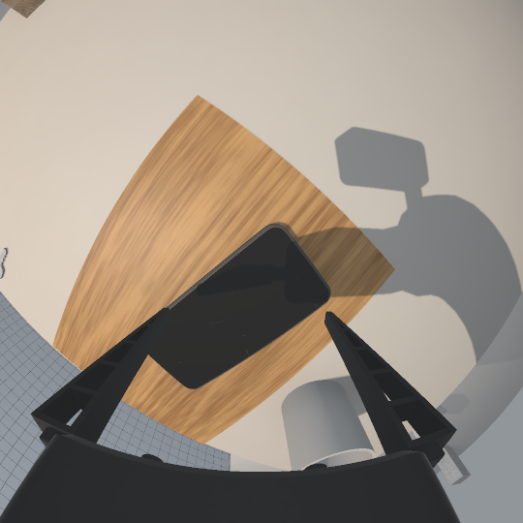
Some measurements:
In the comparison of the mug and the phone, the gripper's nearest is the phone.
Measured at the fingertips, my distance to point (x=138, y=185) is 0.12 metres.
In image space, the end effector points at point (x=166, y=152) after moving up.
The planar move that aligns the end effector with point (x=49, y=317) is 0.20 metres to the left and 0.03 metres down.
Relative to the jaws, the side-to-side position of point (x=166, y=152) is 0.06 metres to the left.
